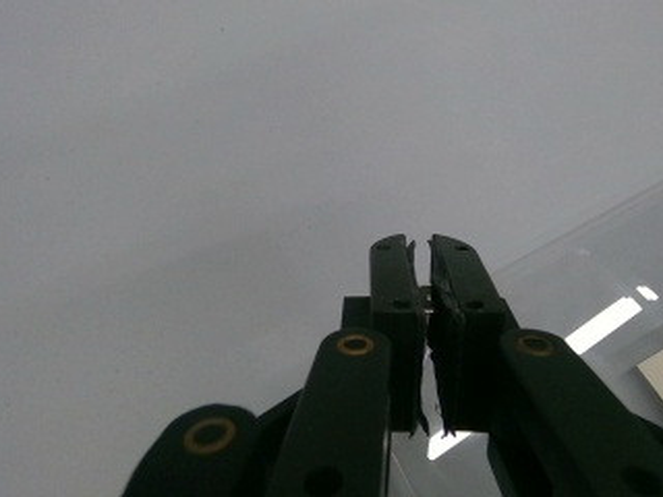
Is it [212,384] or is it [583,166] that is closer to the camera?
[212,384]

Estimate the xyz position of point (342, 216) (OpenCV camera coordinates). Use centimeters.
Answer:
(0.4, -1.2, 16.3)

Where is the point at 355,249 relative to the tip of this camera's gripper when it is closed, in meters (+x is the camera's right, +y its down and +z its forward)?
(-0.012, -0.007, 0.046)

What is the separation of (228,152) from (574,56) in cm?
15.7

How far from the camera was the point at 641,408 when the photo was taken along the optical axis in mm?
128

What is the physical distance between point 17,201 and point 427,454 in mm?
157

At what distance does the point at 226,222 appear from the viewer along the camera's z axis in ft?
0.529

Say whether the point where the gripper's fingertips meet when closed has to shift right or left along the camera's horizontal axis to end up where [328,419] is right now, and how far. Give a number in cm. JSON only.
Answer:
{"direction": "left", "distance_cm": 2.1}

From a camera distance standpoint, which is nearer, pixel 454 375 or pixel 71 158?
pixel 454 375

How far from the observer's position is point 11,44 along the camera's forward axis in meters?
0.189

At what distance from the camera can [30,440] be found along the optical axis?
0.136 meters

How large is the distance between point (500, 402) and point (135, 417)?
110 millimetres

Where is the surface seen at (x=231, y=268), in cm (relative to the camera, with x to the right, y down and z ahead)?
(-3.3, 0.7, 15.5)

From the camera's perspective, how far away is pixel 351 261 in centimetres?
15.6

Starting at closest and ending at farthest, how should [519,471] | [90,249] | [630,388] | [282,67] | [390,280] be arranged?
[519,471] → [390,280] → [630,388] → [90,249] → [282,67]

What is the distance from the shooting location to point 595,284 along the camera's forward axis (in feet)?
0.501

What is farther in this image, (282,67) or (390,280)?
(282,67)

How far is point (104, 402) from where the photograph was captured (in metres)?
0.139

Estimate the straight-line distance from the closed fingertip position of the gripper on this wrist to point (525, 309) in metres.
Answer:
0.060

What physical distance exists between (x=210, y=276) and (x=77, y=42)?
0.117m

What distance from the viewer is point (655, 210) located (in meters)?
0.164

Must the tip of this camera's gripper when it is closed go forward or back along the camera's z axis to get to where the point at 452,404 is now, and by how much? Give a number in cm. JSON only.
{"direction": "back", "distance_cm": 3.4}

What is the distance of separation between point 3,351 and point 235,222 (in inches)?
3.09

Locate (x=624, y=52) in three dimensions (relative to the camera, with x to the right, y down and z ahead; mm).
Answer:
(135, -90, 194)

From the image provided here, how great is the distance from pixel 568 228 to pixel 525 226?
0.055ft

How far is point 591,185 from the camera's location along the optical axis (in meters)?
0.168

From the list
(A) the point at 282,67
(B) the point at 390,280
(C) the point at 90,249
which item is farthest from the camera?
(A) the point at 282,67
